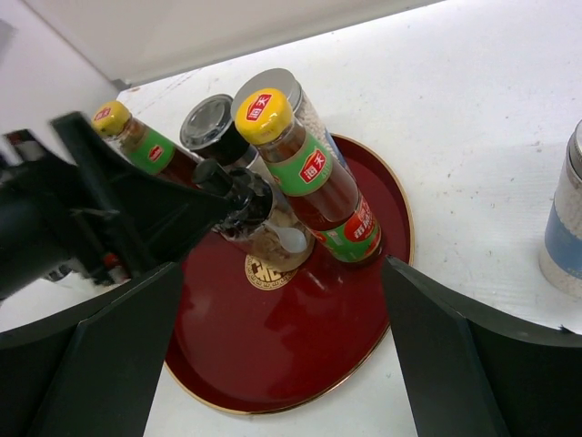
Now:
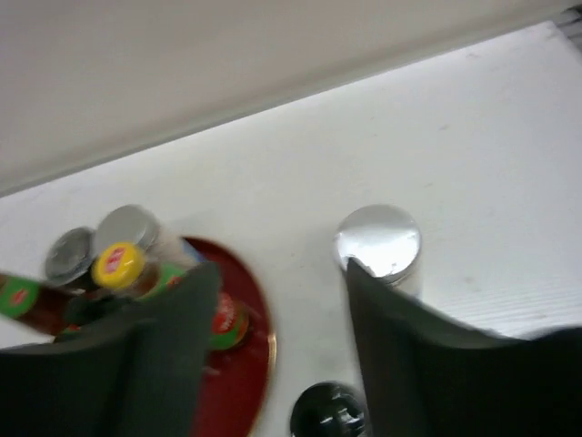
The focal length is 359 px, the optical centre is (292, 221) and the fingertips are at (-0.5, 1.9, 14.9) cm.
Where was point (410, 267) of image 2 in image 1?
out of view
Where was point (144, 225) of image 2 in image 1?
[291, 88]
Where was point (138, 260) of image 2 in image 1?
[283, 115]
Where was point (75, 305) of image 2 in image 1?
[205, 166]
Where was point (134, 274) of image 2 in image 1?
[276, 130]
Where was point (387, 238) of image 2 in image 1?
out of view
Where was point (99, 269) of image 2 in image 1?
[239, 115]
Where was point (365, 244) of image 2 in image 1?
out of view
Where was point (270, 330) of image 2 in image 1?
[408, 252]
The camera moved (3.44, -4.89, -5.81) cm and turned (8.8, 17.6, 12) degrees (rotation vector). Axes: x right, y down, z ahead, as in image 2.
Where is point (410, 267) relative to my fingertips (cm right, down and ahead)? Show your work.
Match in image 1: out of view, so can't triangulate
Depth ≈ 23.2 cm
Right of the camera = (x - centre x) × depth / focal length = (410 - 292) × 23.2 / 359 = 7.6 cm
Down from the camera = (y - centre y) × depth / focal length = (267 - 221) × 23.2 / 359 = 3.0 cm
From the fingertips = (right, down, depth) - fingertips = (7.6, 3.0, 23.2) - (-0.5, 1.9, 14.9) = (8.1, 1.1, 8.3) cm
Between the fingers? no
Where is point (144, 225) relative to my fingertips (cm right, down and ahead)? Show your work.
Match in image 1: (291, 88)
Lens distortion: small
Corrected for the turn = (291, 88) rotated by (-8.8, -17.6, -12) degrees = (157, 157)
Shift in y = 157 - 225 = -68 px
Pixels from centre = 157 - 221 = -64 px
Depth = (focal length × move down - pixels from centre × move ahead) / shift = (359 × (-4.89) - (-64) × (-5.81)) / (-68) = (-1755.51 - 371.84) / (-68) = -2127.35 / (-68) = 31.3 cm
Right of the camera = (x - centre x) × depth / focal length = (144 - 292) × 31.3 / 359 = -12.9 cm
Down from the camera = (y - centre y) × depth / focal length = (225 - 221) × 31.3 / 359 = 0.3 cm
From the fingertips = (right, down, depth) - fingertips = (-12.9, 0.3, 31.3) - (-0.5, 1.9, 14.9) = (-12.4, -1.6, 16.4) cm
Between the fingers? no
